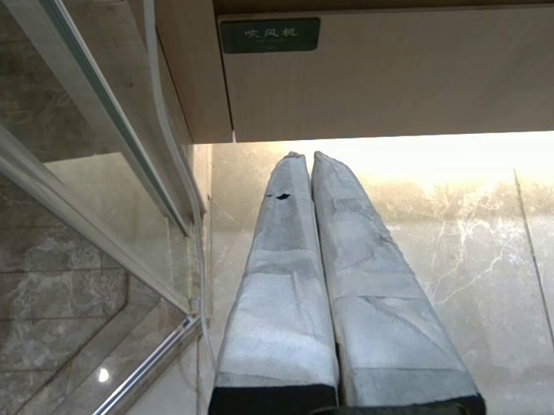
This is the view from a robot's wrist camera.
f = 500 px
> I'd like to know which is nearer the camera: pixel <0, 17> or the closed drawer at <487, 68>. Don't guess: give null if it isn't shown.
Looks like pixel <0, 17>.
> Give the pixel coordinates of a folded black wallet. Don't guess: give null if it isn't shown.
null
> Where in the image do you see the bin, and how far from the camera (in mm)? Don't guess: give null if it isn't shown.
null
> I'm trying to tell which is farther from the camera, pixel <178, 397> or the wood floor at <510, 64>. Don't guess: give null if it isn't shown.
null
